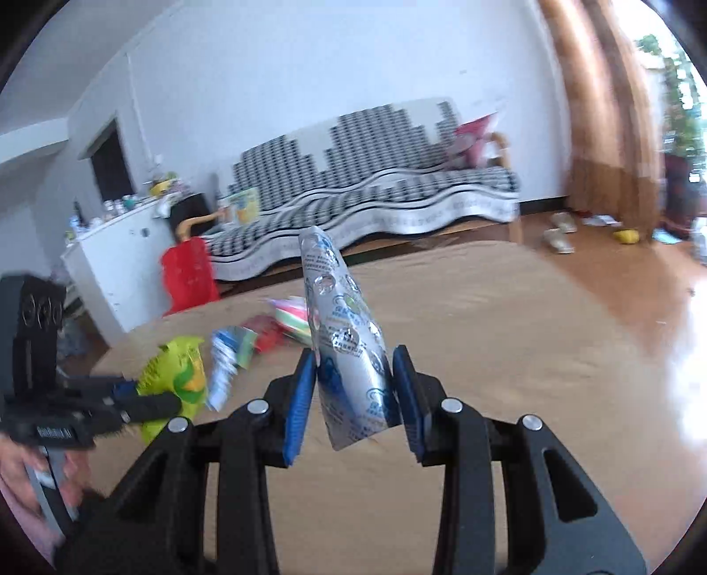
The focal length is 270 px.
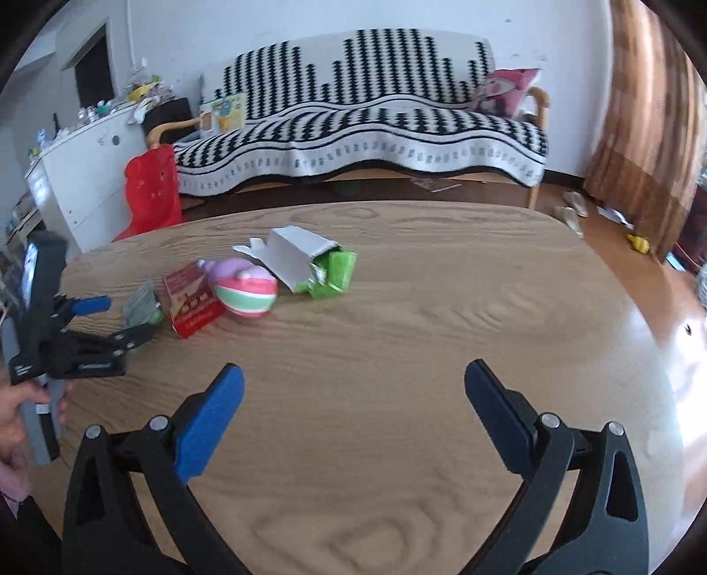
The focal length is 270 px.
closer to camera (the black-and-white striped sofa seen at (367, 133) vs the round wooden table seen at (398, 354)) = The round wooden table
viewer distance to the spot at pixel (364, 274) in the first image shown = 21 inches
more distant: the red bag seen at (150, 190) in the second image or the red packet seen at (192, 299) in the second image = The red bag
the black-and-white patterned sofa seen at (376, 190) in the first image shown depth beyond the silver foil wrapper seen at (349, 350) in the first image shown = 39 inches
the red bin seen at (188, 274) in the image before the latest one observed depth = 45 inches
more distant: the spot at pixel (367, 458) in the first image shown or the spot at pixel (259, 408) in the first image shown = The spot at pixel (367, 458) in the first image shown
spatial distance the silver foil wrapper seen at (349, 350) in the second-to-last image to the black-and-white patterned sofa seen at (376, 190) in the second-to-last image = 43 inches
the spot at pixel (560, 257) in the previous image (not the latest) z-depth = 45 inches
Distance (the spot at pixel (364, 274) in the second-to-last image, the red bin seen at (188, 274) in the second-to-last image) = 41 inches
